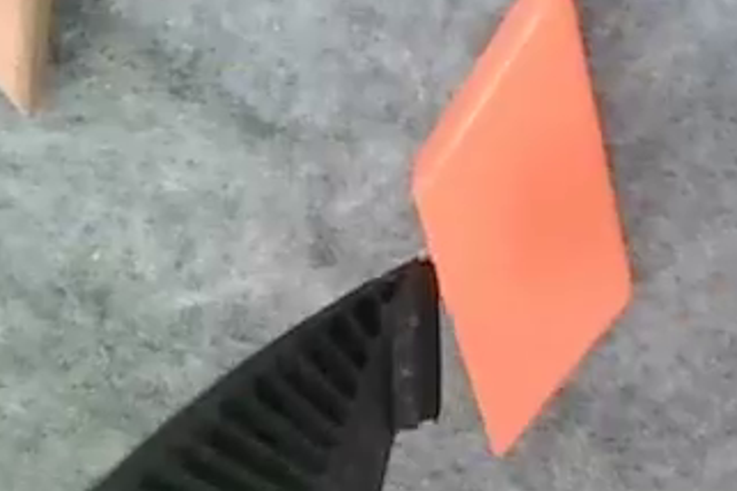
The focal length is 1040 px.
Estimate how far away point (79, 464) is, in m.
0.168
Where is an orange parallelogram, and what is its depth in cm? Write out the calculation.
Pixel: (522, 200)
Edges: (421, 224), (612, 185)
Span in pixels = sqrt((612 - 421)^2 + (224 - 185)^2) = 195 px
Actual span: about 2.6 cm
Distance = focal length * actual span / span in pixels = 1040 * 2.6 / 195 = 13.9 cm
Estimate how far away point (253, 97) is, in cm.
14.0
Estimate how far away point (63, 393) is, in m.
0.162
